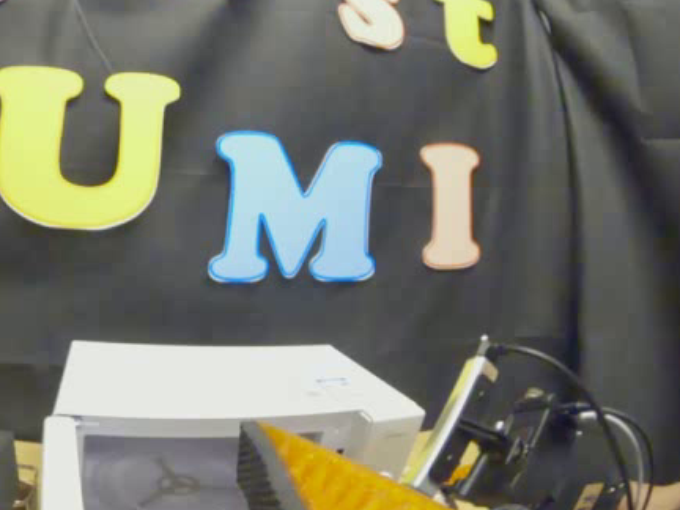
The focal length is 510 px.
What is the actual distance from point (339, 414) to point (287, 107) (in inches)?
25.39

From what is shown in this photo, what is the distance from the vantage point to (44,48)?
0.701 m

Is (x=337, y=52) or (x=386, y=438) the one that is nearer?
(x=386, y=438)

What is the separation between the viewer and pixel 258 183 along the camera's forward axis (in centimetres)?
90.1

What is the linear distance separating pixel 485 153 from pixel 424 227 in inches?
11.33

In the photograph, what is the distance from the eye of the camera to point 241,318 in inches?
36.04

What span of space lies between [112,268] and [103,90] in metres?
0.362

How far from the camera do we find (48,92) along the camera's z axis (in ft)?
2.301

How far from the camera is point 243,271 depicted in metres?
0.904

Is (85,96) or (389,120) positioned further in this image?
(389,120)

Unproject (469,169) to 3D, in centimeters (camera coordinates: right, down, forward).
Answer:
(31.4, -20.8, 113.7)

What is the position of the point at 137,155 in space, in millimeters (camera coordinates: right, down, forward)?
(-340, -196, 792)

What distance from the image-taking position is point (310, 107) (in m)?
0.950

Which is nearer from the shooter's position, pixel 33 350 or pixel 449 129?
pixel 33 350

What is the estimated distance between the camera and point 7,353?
690 mm

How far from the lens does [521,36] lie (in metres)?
1.220

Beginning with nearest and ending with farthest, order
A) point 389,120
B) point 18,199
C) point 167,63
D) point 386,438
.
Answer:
point 386,438 < point 18,199 < point 167,63 < point 389,120

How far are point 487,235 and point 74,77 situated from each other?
0.978 metres

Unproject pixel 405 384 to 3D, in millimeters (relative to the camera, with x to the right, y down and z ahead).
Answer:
(168, 327, 1120)

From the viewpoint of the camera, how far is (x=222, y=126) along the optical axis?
0.870 meters

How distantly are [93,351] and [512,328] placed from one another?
1.000m

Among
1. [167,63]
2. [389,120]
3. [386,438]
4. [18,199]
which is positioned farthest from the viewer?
[389,120]

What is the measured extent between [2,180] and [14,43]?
295mm
